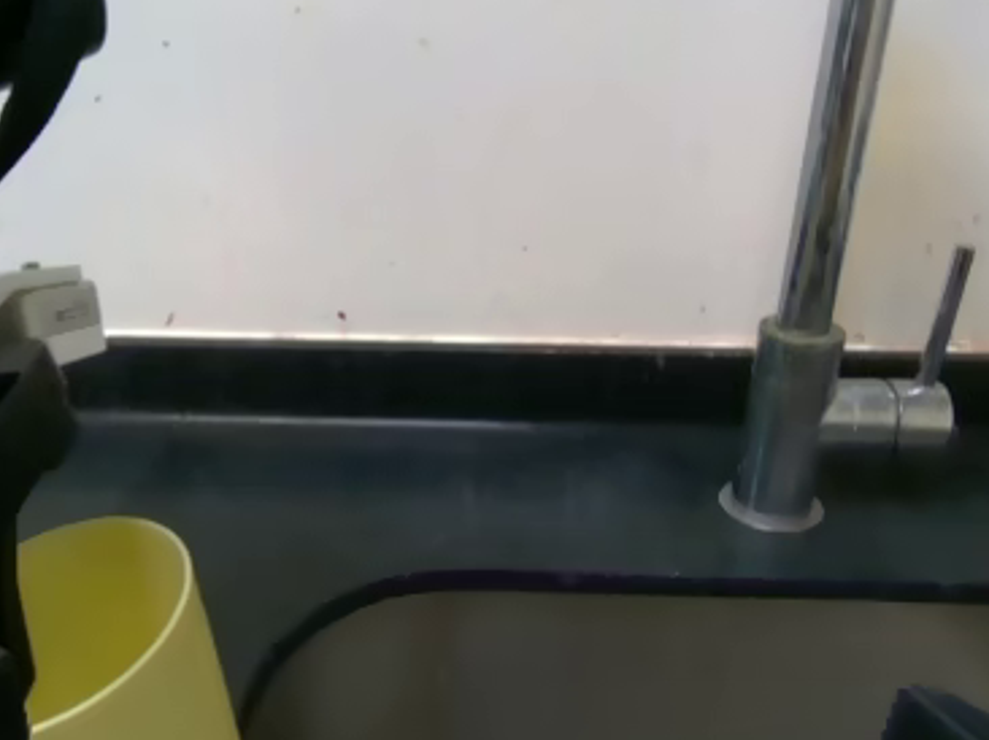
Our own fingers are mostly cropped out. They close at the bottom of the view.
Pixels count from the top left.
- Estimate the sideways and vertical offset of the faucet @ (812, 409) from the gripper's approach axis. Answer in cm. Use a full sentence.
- The alignment correction needed for the faucet @ (812, 409) in the end effector's frame is 15.7 centimeters to the right and 11.4 centimeters down.
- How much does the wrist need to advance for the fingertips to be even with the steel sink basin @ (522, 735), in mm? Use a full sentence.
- The fingertips would draw level with the steel sink basin @ (522, 735) after a forward move of 184 millimeters.
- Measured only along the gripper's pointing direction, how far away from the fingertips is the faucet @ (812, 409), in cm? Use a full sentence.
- Depth-wise, along the approach, the faucet @ (812, 409) lies in front of the fingers by 28.0 centimeters.
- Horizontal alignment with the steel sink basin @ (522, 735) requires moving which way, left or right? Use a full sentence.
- Measured against the claw, the steel sink basin @ (522, 735) lies right.
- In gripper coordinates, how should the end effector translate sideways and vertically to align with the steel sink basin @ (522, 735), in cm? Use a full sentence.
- To line the gripper up with the steel sink basin @ (522, 735) in its own frame, it should move 2.6 centimeters to the right and 21.4 centimeters down.
